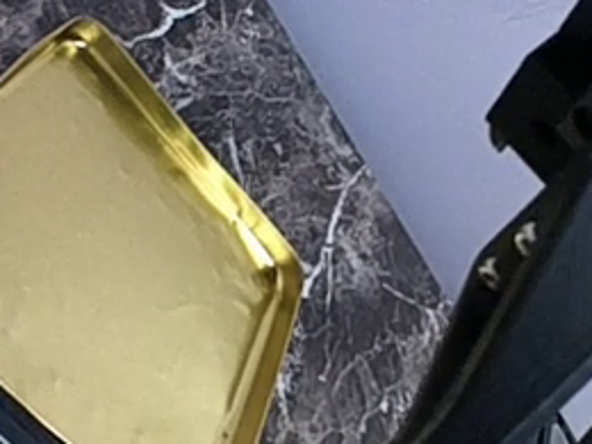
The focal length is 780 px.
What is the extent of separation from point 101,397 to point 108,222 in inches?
3.03

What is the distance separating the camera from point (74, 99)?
334mm

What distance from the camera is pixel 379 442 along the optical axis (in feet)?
1.38

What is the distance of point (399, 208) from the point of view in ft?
2.10

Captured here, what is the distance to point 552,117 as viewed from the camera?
0.437 feet

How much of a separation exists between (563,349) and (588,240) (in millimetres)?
15

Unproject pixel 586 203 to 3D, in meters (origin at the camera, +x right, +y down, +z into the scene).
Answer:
(0.038, -0.002, 0.097)

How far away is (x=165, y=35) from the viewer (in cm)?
41.7

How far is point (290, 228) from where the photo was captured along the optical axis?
17.46 inches

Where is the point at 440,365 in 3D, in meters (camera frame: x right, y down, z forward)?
(0.025, 0.025, 0.135)

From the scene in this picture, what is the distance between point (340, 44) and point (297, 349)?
29.3 centimetres

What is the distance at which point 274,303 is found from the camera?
0.39 metres

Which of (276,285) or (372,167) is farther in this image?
(372,167)

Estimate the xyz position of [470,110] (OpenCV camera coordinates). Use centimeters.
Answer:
(13.4, -8.7, 59.2)

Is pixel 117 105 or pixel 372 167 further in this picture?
pixel 372 167

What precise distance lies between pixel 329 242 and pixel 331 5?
221 millimetres

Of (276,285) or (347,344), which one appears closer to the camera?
(276,285)

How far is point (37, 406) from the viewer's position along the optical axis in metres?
0.26

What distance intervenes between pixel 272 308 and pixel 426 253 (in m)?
0.28

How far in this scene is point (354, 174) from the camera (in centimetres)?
53.9

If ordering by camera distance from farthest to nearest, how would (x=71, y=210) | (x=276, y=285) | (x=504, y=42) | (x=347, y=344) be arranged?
(x=504, y=42) > (x=347, y=344) > (x=276, y=285) > (x=71, y=210)

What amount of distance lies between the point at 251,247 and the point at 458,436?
0.986 ft

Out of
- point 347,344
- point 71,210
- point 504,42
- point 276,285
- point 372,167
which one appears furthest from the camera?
point 372,167
